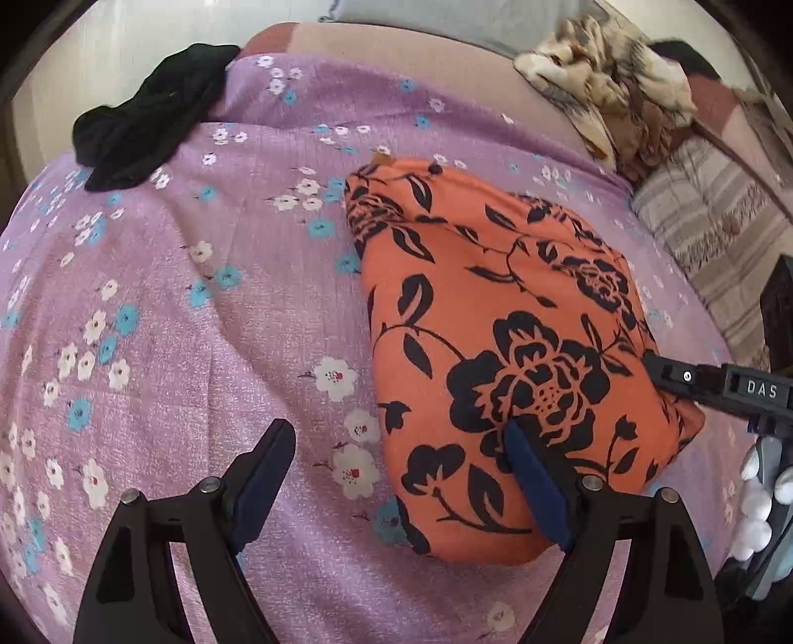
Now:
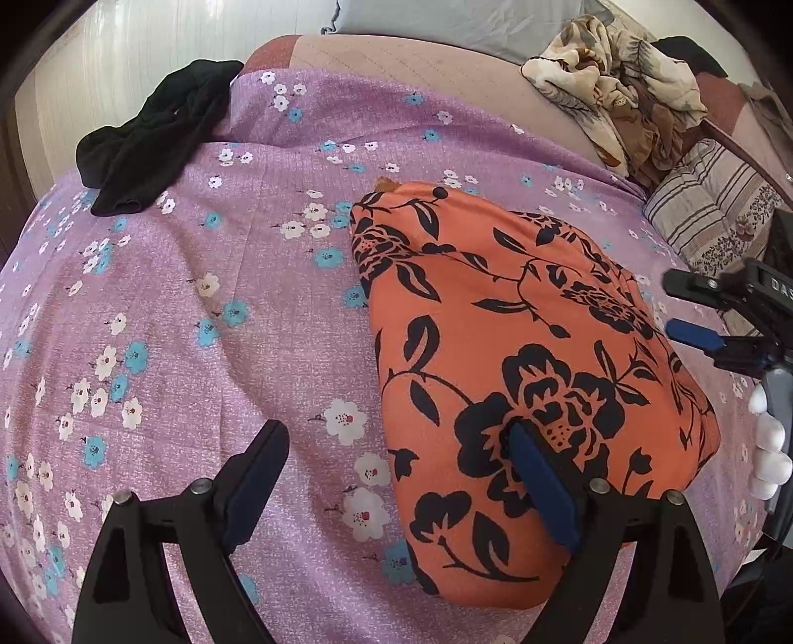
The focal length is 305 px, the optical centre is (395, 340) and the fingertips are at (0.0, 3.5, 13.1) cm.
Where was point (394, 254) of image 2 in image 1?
[389, 219]
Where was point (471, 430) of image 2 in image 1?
[464, 385]
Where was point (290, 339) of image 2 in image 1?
[282, 300]
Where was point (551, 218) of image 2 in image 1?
[542, 200]
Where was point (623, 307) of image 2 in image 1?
[611, 285]
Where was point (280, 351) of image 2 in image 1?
[271, 312]
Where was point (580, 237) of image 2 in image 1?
[570, 217]
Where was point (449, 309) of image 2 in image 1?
[442, 270]
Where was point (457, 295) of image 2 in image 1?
[450, 258]
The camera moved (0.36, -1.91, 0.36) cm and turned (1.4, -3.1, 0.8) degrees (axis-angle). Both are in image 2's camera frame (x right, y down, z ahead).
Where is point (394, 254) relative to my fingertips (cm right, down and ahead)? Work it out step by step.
Match in image 1: (389, 219)
Lens distortion: too large to triangulate
Depth ≈ 17.8 cm
Right of the camera ≈ 0.0 cm
Down from the camera ≈ -5.2 cm
Offset = (right, down, depth) - fingertips = (0.0, -5.2, 17.8) - (0.0, 3.5, 13.1) = (0.0, -8.7, 4.7) cm
Between the fingers? no
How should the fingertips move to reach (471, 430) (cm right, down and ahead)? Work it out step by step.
Match in image 1: (464, 385)
Lens distortion: too large to triangulate
Depth ≈ 10.9 cm
Right of the camera ≈ 2.9 cm
Down from the camera ≈ 3.4 cm
Offset = (right, down, depth) - fingertips = (2.9, 3.4, 10.9) - (0.0, 3.5, 13.1) = (2.9, -0.1, -2.2) cm
Between the fingers? maybe
